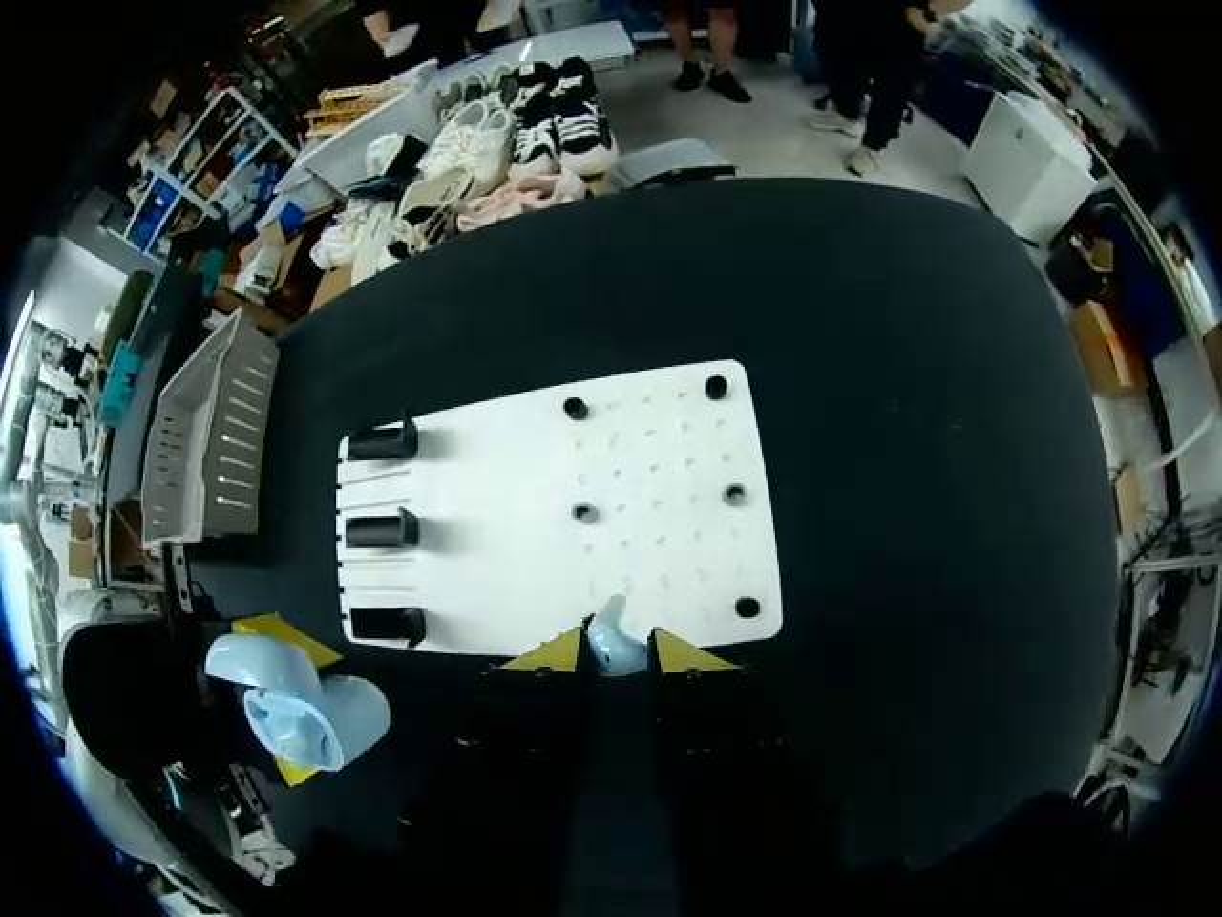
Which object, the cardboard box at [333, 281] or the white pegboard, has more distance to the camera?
the cardboard box

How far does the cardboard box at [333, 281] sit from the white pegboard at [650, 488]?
about 92.9 centimetres

